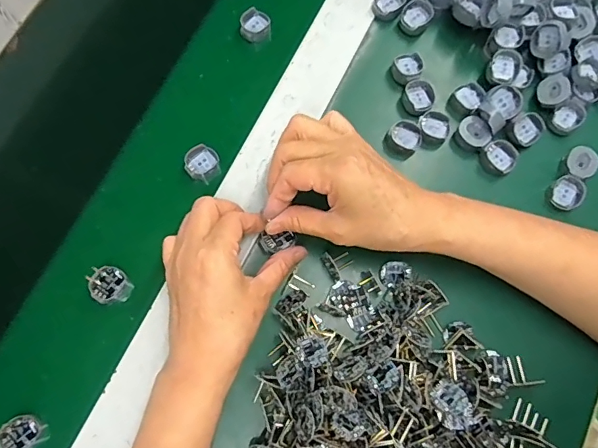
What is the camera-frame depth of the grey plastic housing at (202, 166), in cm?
41.6
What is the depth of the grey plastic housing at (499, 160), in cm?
40.2
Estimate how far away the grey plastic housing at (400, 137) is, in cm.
40.7
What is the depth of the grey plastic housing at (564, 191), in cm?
39.5
